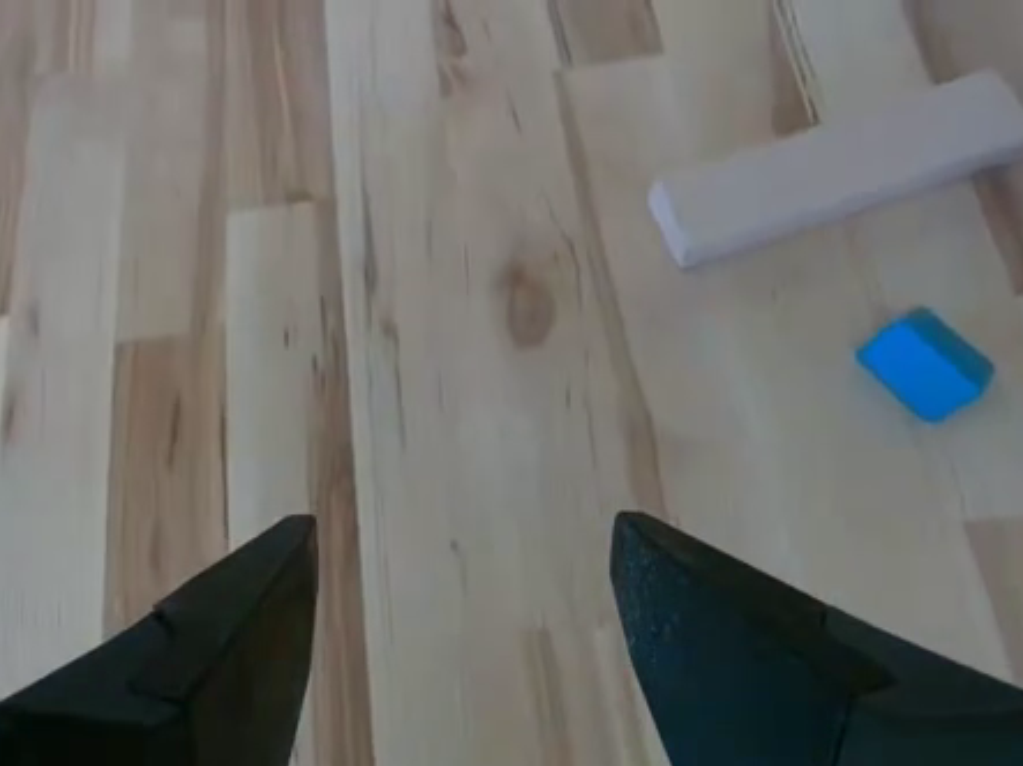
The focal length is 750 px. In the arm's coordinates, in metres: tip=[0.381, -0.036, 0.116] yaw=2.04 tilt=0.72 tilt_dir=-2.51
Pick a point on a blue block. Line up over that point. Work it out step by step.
Blue block: pixel (917, 356)
Spot straight below the gripper: (503, 631)
Offset right in the picture ≈ 0.130 m
Offset up in the picture ≈ 0.077 m
Picture right, in the arm's axes = (cos(yaw), sin(yaw)) = (cos(2.04), sin(2.04)) = (-0.452, 0.892)
Picture up, in the arm's axes = (-sin(yaw), cos(yaw)) = (-0.892, -0.452)
Move = offset right × picture right + offset up × picture up = 0.130 × (-0.452, 0.892) + 0.077 × (-0.892, -0.452) = (-0.127, 0.081) m
Goal = tip + move = (0.381, -0.036) + (-0.127, 0.081) = (0.254, 0.045) m
Length of the move = √((-0.127)² + 0.081²) = 0.151 m
Lined up before moving (within 0.02 m)? 0.151 ≥ 0.02, so no
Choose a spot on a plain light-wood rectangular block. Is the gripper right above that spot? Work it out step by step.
Plain light-wood rectangular block: pixel (959, 128)
Spot straight below the gripper: (503, 631)
Offset right in the picture ≈ 0.163 m
Offset up in the picture ≈ 0.161 m
Picture right, in the arm's axes = (cos(yaw), sin(yaw)) = (cos(2.04), sin(2.04)) = (-0.452, 0.892)
Picture up, in the arm's axes = (-sin(yaw), cos(yaw)) = (-0.892, -0.452)
Move = offset right × picture right + offset up × picture up = 0.163 × (-0.452, 0.892) + 0.161 × (-0.892, -0.452) = (-0.217, 0.073) m
Goal = tip + move = (0.381, -0.036) + (-0.217, 0.073) = (0.164, 0.037) m
Length of the move = √((-0.217)² + 0.073²) = 0.229 m
Lined up (within 0.02 m)? 0.229 ≥ 0.02, so no
